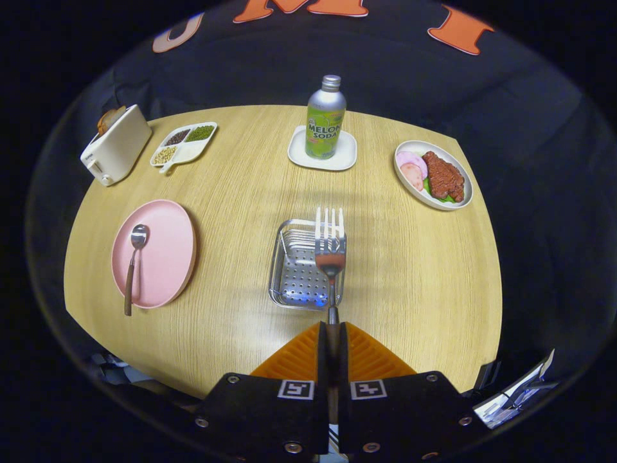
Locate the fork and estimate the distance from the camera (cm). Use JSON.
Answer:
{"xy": [330, 247], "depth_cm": 18.5}

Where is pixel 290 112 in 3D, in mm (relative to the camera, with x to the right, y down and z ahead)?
(-62, -382, 504)

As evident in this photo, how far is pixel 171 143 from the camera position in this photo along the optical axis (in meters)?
0.422

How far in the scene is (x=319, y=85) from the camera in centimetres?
50.1

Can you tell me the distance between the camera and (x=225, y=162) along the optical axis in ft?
1.349

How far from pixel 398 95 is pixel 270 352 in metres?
0.793

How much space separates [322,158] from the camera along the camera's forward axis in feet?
1.326

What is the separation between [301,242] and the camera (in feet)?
0.915

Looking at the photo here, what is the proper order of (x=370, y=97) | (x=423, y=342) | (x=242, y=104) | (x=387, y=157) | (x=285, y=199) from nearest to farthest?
(x=423, y=342)
(x=285, y=199)
(x=387, y=157)
(x=370, y=97)
(x=242, y=104)

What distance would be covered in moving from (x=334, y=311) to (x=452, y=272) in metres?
0.299

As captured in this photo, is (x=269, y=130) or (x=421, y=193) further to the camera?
(x=269, y=130)

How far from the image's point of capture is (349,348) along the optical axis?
0.097 metres

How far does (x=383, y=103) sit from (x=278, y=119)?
0.342 meters

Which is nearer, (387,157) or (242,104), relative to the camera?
(387,157)

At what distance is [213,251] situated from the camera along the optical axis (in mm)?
327

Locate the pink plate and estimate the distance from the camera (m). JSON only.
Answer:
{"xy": [164, 257], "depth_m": 0.308}

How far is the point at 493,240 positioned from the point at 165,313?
691 millimetres

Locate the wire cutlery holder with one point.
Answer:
[297, 273]

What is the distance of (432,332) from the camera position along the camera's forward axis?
26.7 centimetres

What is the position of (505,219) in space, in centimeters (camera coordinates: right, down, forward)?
(67.0, -5.9, 48.7)
